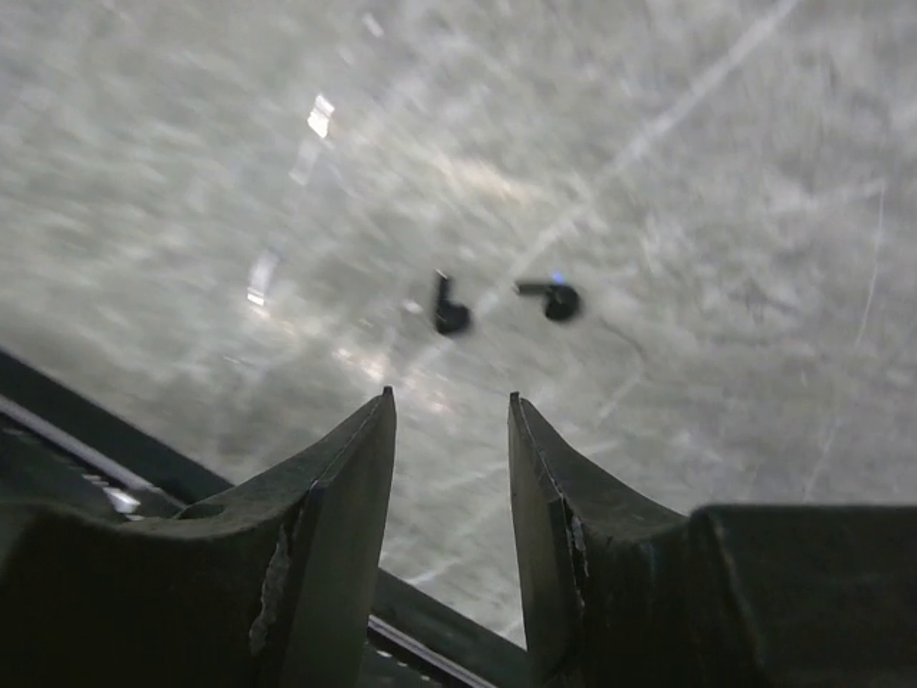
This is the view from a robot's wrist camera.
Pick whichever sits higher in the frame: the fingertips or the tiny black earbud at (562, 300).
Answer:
the tiny black earbud at (562, 300)
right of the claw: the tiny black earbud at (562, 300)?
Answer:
yes
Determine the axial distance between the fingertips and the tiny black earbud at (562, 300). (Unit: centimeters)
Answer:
10.1 centimeters
